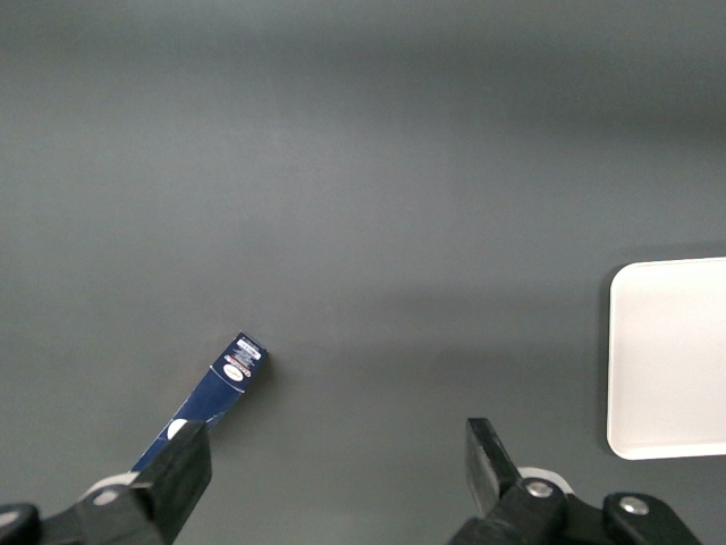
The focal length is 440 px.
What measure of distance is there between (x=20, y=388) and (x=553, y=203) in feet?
2.367

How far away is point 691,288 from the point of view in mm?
554

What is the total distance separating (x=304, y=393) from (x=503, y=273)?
0.298m

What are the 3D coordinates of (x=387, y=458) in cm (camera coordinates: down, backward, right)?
(24.2, -59.1, 2.9)

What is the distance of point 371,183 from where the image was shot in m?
0.531

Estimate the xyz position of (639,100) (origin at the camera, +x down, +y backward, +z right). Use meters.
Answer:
(-0.210, -0.517, 0.323)

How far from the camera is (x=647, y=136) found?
52.4 centimetres

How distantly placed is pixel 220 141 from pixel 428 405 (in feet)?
1.382

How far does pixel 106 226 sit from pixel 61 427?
0.915ft

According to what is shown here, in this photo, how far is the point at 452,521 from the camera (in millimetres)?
606

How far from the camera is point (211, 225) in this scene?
54.0 cm

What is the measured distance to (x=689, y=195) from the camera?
1.757 ft

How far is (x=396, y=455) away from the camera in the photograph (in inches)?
23.22

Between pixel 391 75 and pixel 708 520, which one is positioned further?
pixel 708 520

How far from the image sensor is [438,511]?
604 mm

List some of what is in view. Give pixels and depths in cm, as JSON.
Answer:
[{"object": "box", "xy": [216, 392], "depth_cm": 49.5}]
